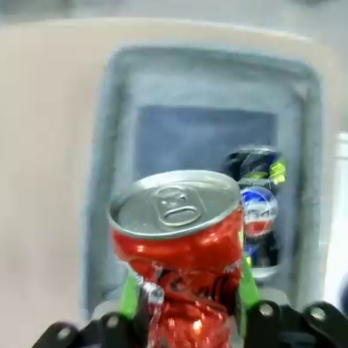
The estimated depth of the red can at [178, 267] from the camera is 12.1 centimetres.
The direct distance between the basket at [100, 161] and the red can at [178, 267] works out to 20.1 centimetres.
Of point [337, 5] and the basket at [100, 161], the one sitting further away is point [337, 5].
